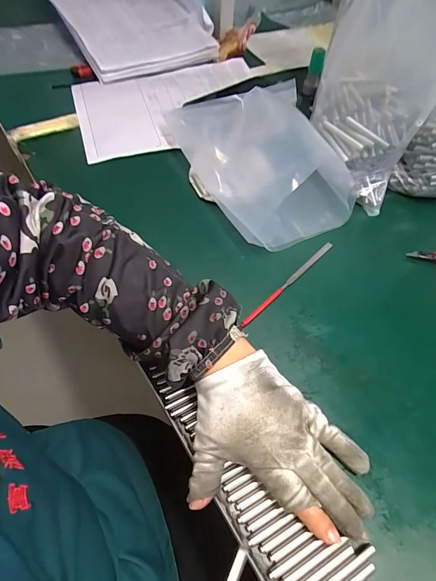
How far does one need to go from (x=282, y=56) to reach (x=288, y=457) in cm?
72.7

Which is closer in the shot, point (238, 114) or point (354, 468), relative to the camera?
point (354, 468)

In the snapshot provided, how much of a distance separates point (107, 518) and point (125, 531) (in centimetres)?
2.4

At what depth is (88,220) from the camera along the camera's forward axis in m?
0.248

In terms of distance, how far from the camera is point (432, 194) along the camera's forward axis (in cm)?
47.1

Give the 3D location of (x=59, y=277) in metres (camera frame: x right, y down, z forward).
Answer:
(-0.110, -0.005, 0.237)

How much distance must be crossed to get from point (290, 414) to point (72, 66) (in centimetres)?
68.4

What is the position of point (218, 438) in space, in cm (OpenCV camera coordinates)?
(0.0, 11.2, 23.6)

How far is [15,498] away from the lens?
0.194m

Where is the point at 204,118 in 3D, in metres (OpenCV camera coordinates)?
(-0.020, -0.239, 0.525)

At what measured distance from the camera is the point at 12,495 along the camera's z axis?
0.193m

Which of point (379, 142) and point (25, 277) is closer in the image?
point (25, 277)

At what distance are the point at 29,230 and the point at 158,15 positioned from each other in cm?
68.3

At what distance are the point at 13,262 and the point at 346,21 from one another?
0.427m

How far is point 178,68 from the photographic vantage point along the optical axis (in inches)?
25.76

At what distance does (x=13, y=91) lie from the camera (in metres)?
0.658

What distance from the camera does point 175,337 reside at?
237 millimetres

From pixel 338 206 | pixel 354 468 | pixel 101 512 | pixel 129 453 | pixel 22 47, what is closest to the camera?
pixel 354 468

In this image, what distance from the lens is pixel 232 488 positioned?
0.241m

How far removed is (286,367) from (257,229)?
151 mm

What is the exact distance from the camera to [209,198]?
0.447 meters

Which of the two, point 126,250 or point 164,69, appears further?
point 164,69

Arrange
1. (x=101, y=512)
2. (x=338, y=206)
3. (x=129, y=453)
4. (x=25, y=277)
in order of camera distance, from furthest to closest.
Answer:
(x=338, y=206) → (x=129, y=453) → (x=101, y=512) → (x=25, y=277)
